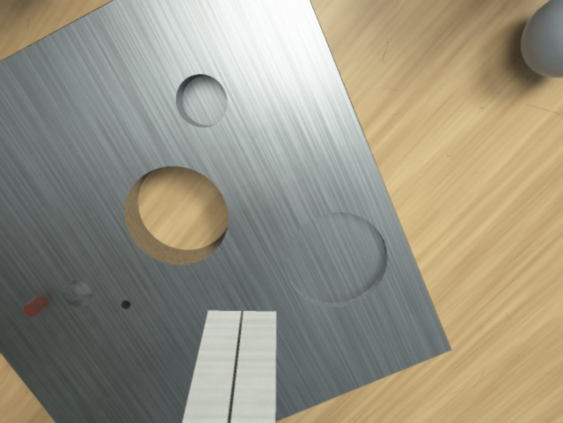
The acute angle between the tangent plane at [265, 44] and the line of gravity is 90°.
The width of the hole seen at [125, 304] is 0.5 cm.
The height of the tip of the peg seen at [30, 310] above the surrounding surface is 0.8 cm.
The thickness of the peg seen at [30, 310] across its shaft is 0.7 cm.
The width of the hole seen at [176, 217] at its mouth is 4.7 cm.
